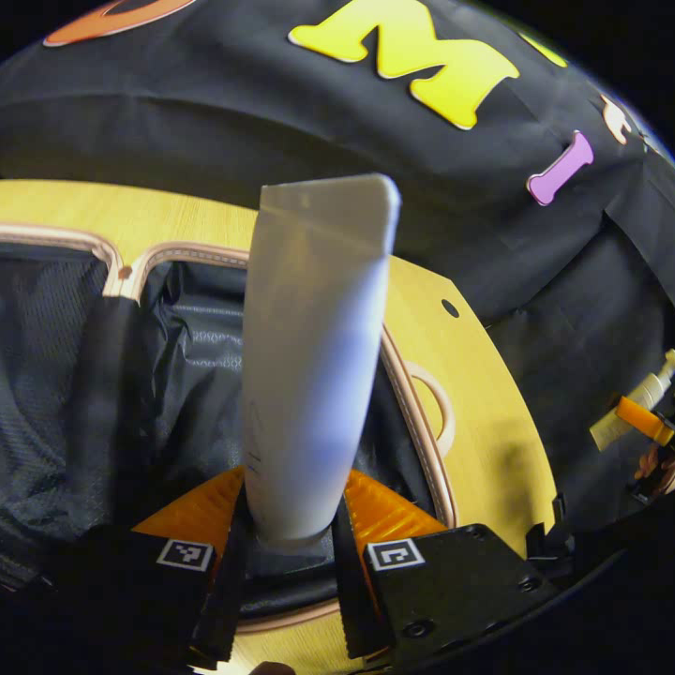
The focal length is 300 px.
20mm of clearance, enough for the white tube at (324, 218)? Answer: No
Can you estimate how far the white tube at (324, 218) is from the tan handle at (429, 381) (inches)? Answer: Roughly 14.4in
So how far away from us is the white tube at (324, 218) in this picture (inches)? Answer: Roughly 2.2in
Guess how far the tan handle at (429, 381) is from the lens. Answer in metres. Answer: Roughly 0.365m
